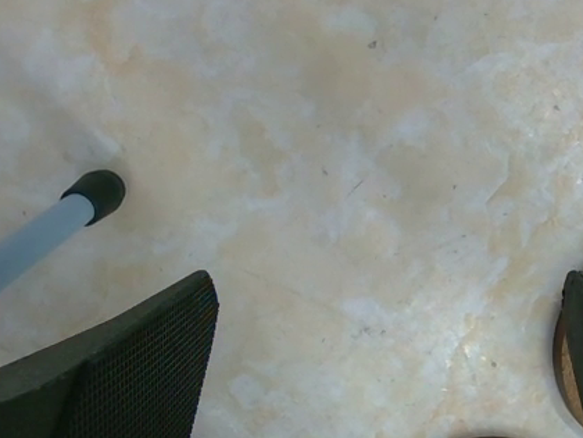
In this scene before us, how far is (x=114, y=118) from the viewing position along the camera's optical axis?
28.7cm

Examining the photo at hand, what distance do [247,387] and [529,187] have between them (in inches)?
6.50

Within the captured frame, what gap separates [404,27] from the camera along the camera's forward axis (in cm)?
27.7

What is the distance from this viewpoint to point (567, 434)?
282 mm

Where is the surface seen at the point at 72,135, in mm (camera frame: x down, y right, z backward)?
(-38, -97, -288)

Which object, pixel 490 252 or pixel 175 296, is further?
pixel 490 252

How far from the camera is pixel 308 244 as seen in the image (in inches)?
11.21

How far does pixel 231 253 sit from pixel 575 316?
18.1 centimetres

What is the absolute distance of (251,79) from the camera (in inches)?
11.12

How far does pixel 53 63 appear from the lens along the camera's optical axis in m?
0.287

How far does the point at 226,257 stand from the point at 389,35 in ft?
0.422

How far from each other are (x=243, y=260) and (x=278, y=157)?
0.050 meters

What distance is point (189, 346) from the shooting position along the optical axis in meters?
0.134

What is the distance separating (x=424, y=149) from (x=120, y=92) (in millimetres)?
142

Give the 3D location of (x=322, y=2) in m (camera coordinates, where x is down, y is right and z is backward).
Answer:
(-0.101, 0.015, -0.279)

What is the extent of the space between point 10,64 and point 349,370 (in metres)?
0.207

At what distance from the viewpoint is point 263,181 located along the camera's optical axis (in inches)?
11.20

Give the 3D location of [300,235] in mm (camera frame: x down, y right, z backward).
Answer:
(8, 5, -285)

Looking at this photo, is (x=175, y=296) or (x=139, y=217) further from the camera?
(x=139, y=217)

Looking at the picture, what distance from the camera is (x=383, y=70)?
0.279 meters
